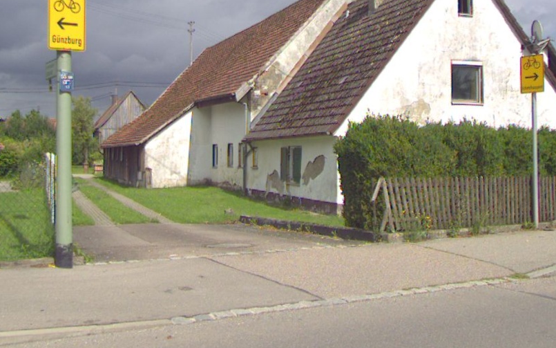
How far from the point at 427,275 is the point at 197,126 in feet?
78.2

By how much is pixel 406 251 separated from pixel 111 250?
12.7ft

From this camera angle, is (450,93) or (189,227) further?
(450,93)

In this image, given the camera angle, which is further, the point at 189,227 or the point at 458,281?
the point at 189,227

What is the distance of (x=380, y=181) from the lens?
34.5 ft

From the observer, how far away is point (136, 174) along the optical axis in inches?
1217

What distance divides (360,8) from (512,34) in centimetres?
542

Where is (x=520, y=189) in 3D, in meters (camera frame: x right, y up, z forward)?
(4.16, -0.24, 12.39)

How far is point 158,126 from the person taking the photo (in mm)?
30200

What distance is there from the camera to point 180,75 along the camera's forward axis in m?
43.0

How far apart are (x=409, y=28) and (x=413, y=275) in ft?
44.7

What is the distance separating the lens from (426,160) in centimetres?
1266

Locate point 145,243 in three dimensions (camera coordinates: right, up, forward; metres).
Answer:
(-1.97, -0.98, 9.95)

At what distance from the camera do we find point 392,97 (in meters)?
19.9

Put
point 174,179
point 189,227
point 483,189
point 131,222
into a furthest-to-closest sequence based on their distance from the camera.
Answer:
1. point 174,179
2. point 131,222
3. point 189,227
4. point 483,189

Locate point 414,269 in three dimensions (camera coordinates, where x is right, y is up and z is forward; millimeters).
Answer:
(1511, -1023, 7959)

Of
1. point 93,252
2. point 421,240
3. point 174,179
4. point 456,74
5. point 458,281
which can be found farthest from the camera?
point 174,179

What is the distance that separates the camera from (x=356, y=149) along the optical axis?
12823mm

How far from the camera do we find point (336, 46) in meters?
23.5

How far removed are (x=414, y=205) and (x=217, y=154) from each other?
63.3 ft

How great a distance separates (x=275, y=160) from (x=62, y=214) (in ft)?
53.0

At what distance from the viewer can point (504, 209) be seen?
12150 mm

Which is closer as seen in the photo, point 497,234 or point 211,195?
point 497,234
